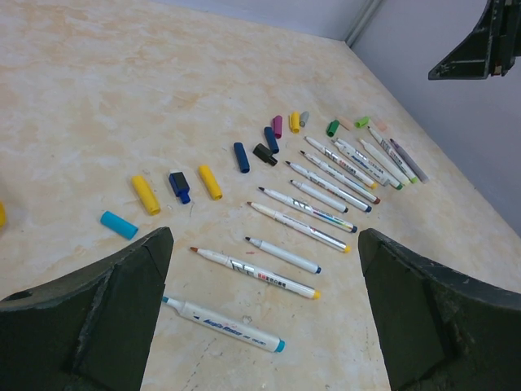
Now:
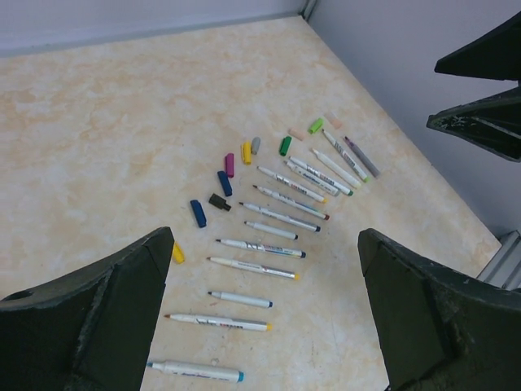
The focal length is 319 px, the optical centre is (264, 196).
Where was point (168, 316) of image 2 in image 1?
[194, 249]
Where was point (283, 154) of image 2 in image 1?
[331, 134]
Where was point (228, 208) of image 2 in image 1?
[274, 162]
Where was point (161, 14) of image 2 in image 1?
out of view
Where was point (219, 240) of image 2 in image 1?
[262, 189]
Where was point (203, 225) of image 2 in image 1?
[246, 169]
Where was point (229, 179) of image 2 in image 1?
[276, 138]
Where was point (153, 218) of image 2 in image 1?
[191, 149]
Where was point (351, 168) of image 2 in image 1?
[397, 166]
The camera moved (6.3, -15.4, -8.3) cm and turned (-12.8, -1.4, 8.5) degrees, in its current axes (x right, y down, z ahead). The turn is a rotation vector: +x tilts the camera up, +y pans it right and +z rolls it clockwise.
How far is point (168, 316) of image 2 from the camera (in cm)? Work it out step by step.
In image 1: (194, 249)
Lens distortion: small
Corrected for the turn = (194, 249) rotated by (12.8, 1.4, -8.5) degrees = (206, 186)
Disparity in y = 186 - 316 = -130 px
Pixels from centre = 186 - 196 = -10 px
Depth = (focal length × move down - pixels from centre × move ahead) / disparity = (319 × (-15.4) - (-10) × (-8.3)) / (-130) = (-4912.6 - 83) / (-130) = -4995.6 / (-130) = 38.4 cm
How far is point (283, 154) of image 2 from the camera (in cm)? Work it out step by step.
In image 1: (331, 134)
Lens distortion: small
Corrected for the turn = (331, 134) rotated by (12.8, 1.4, -8.5) degrees = (328, 44)
Disparity in y = 44 - 154 = -110 px
Pixels from centre = 44 - 196 = -152 px
Depth = (focal length × move down - pixels from centre × move ahead) / disparity = (319 × (-15.4) - (-152) × (-8.3)) / (-110) = (-4912.6 - 1261.6) / (-110) = -6174.2 / (-110) = 56.1 cm
